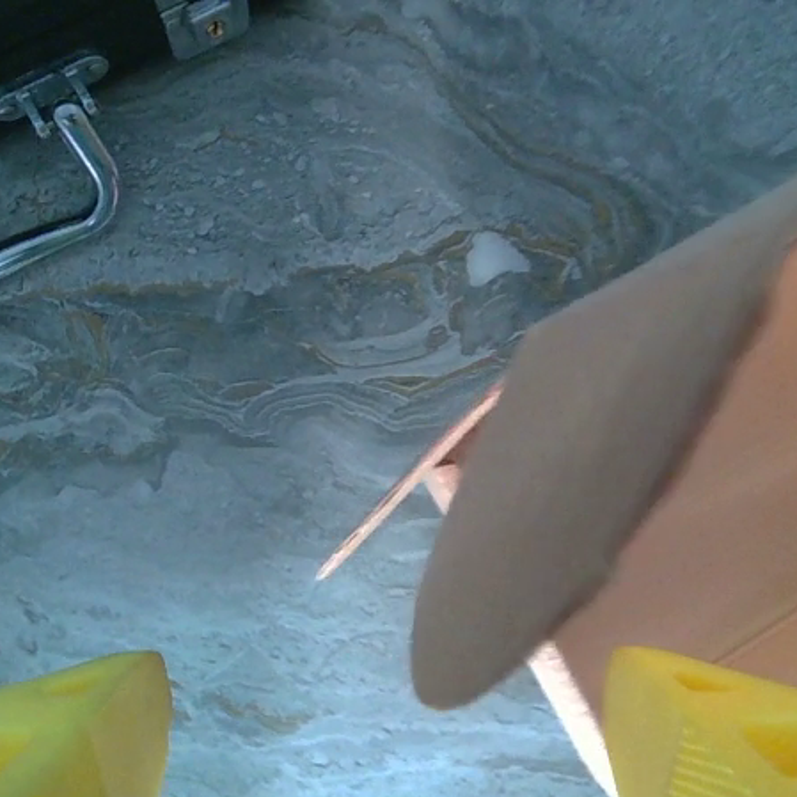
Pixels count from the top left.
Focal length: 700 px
Nudging the metal latch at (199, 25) sideways with fingers on its left side in the camera's view: away from the gripper or toward the gripper?
toward the gripper
If you pull the metal latch toward the centre of the photo, on which side of it are you, left or right?
right
